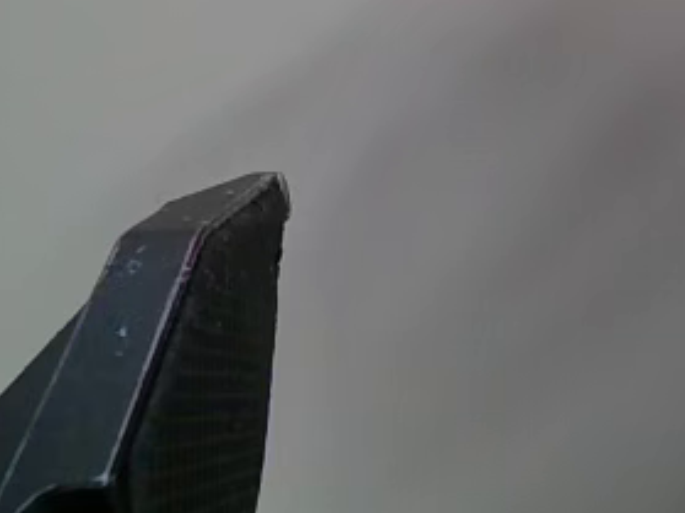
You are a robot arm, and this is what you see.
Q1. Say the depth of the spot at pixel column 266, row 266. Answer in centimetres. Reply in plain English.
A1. Maybe 9.4 centimeters.

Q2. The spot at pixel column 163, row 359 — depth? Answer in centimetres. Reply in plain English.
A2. It's 6.8 centimeters away.

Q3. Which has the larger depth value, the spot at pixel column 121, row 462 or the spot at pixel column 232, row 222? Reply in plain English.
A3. The spot at pixel column 232, row 222 is the farther one.

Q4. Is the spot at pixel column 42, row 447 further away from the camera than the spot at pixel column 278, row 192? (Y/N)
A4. N.

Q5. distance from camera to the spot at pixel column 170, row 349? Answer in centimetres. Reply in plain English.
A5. The spot at pixel column 170, row 349 sits about 6.9 centimeters away.

